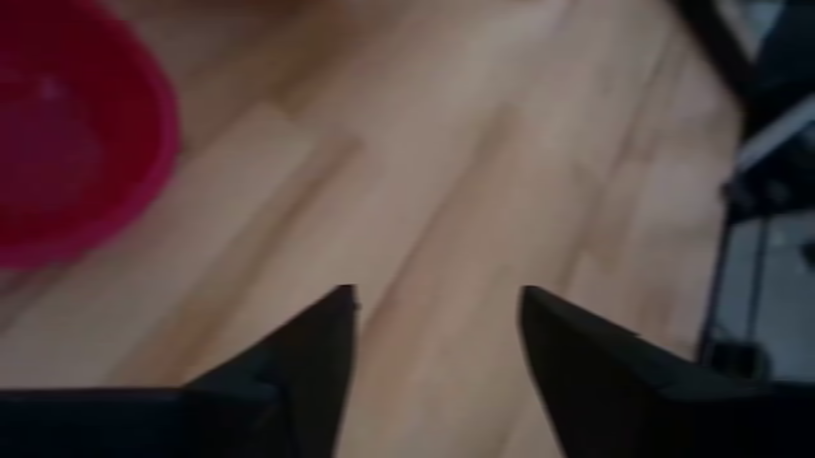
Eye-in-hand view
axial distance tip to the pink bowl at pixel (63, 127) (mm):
106
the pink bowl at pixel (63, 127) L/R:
left
